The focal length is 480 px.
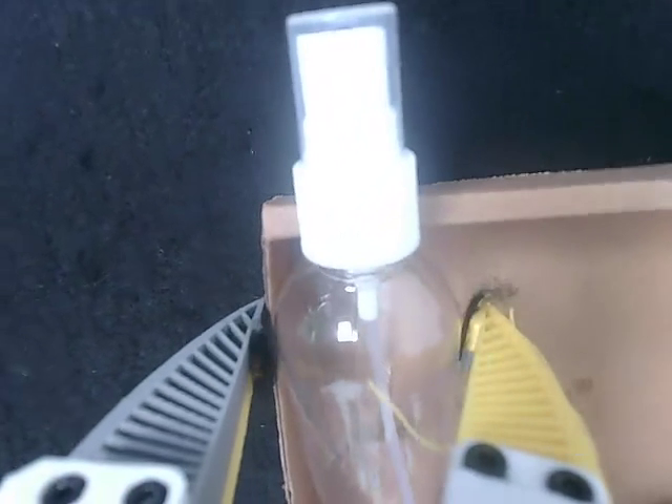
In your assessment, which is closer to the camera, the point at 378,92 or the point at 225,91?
the point at 378,92

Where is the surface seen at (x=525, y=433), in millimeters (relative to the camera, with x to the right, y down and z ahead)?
(36, 34, 86)

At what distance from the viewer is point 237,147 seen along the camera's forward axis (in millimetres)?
151

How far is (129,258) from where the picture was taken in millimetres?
158

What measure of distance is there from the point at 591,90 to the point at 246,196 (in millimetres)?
113

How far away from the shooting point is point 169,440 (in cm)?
8.5

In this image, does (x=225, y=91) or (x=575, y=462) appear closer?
(x=575, y=462)

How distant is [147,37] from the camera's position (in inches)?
5.72

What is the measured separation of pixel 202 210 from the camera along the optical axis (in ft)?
0.509

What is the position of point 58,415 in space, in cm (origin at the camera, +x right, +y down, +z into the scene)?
(-9.4, 6.0, 16.9)

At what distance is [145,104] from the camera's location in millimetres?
149

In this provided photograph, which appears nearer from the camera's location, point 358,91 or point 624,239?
point 358,91

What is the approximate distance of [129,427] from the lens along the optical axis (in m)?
0.086

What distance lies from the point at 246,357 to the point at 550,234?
106mm

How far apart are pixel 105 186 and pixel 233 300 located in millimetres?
55

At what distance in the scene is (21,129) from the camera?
15.0cm

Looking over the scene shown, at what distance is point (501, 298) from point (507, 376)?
0.062 metres

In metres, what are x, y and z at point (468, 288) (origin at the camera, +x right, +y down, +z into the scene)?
(0.048, 0.014, 0.159)

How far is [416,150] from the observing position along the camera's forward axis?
0.498 feet

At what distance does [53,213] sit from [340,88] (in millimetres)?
116

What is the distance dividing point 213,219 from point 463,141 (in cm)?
8.4
